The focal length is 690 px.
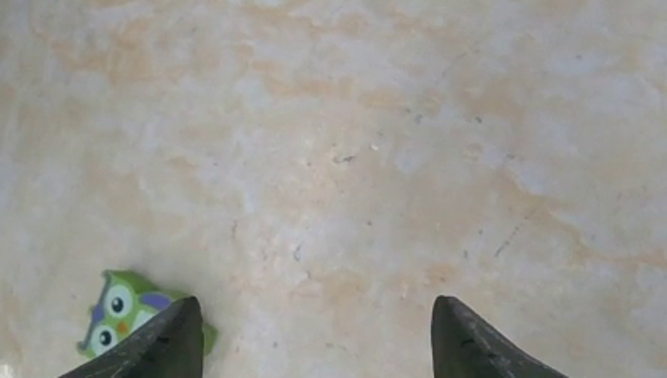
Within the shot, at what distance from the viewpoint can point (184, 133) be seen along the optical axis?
37.8 cm

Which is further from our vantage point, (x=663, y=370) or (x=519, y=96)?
(x=519, y=96)

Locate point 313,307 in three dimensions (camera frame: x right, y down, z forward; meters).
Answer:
(-0.010, 0.057, 0.333)

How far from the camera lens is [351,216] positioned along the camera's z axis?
330 mm

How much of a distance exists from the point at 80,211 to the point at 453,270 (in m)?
0.223

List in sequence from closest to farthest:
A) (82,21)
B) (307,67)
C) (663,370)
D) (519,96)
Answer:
(663,370) → (519,96) → (307,67) → (82,21)

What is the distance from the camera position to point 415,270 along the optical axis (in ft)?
1.030

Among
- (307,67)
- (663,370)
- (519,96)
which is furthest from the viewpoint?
(307,67)

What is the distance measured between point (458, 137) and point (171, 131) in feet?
0.528

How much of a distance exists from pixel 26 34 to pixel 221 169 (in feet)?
0.583

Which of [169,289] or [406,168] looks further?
[169,289]

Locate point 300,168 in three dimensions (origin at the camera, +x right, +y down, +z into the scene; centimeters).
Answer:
(-1.6, -1.0, 34.5)

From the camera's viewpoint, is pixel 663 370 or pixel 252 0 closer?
pixel 663 370

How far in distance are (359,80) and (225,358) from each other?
155mm

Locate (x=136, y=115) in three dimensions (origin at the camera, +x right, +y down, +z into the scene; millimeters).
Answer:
(-112, -41, 393)

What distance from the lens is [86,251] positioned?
39.5cm

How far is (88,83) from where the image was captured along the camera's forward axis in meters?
0.412

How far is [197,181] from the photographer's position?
0.370m

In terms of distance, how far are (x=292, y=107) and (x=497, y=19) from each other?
108 mm

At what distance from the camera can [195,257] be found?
0.364m

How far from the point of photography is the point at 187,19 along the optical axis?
15.23 inches

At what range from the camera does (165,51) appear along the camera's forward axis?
0.390m

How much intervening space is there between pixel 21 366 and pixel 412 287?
0.248 meters
